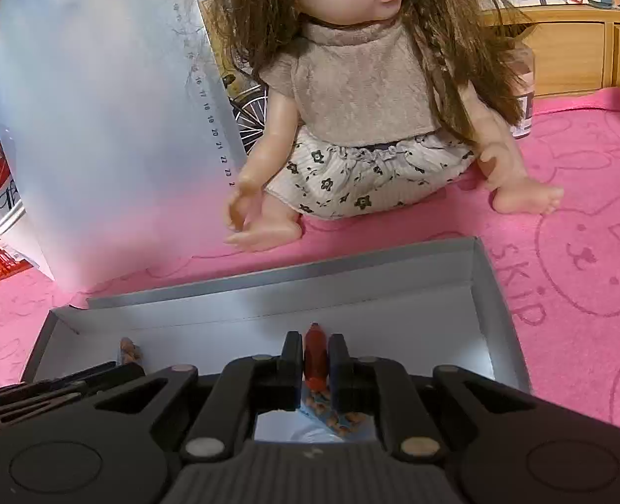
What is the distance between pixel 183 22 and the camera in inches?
8.59

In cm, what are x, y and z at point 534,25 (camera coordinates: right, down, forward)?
(18.3, -18.5, 21.8)

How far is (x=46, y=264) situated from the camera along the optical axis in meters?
0.32

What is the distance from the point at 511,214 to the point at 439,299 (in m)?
0.08

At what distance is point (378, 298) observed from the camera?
0.626ft

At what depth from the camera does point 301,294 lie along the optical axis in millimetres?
194

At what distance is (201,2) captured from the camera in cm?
21.5

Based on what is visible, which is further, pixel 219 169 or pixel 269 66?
pixel 219 169

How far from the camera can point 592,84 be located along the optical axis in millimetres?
240

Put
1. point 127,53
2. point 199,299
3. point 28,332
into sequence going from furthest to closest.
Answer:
point 28,332 > point 127,53 > point 199,299

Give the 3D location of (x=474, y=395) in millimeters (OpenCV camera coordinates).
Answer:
(38, 33, 75)

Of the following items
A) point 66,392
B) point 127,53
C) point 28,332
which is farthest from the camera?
point 28,332

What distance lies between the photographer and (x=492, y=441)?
0.05m

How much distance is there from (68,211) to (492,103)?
342mm

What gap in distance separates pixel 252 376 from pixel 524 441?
0.06 meters

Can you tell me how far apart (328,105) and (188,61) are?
0.11 meters

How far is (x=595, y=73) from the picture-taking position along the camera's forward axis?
232mm

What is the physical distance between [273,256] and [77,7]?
0.877ft

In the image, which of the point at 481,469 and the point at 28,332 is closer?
the point at 481,469

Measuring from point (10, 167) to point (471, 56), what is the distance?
1.264 feet

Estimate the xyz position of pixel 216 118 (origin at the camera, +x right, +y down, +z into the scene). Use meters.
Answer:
(-0.066, -0.095, 0.244)

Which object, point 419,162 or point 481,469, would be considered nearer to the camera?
point 481,469

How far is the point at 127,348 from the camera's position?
0.21 m
